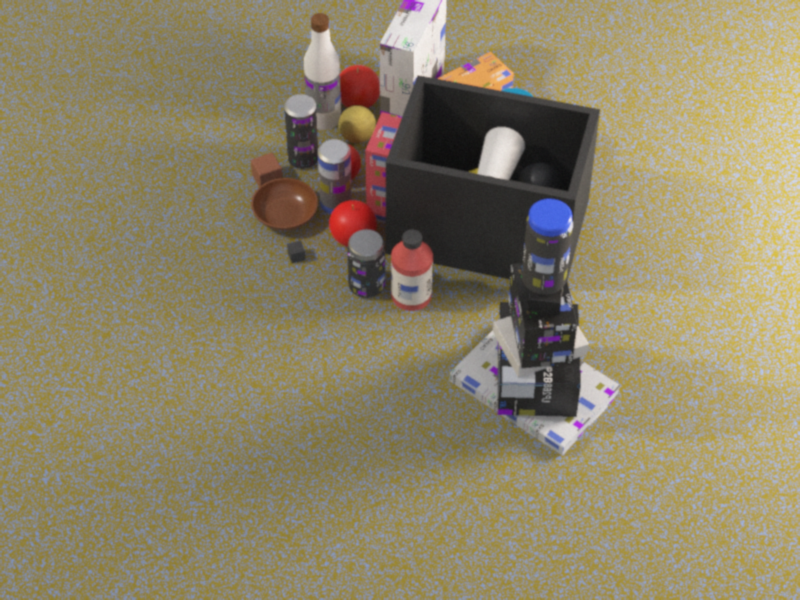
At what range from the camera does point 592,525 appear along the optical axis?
2.647 m

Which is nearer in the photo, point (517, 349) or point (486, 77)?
point (517, 349)

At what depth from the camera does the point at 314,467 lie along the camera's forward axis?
270.9 centimetres

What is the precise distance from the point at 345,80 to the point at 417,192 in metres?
0.383

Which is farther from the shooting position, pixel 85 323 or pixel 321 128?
pixel 321 128

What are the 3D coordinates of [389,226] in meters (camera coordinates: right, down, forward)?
(-0.017, -0.118, 2.914)

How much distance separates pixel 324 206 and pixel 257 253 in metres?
0.141

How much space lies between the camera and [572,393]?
106.08 inches

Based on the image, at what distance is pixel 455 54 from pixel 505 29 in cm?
11.4

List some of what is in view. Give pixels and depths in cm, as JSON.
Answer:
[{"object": "can", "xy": [334, 174], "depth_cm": 294.0}, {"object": "bowl", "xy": [284, 204], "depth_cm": 303.2}]

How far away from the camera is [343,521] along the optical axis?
2650 millimetres

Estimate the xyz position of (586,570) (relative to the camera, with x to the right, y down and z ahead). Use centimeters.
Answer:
(26.8, 38.9, 260.0)

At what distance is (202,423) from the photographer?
275.8cm

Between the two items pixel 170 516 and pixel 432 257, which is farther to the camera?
pixel 432 257

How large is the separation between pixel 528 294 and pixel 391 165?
0.332 metres

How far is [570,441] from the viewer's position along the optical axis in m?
2.727

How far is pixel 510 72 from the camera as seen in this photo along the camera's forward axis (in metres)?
3.129

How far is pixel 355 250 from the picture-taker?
283.2 centimetres
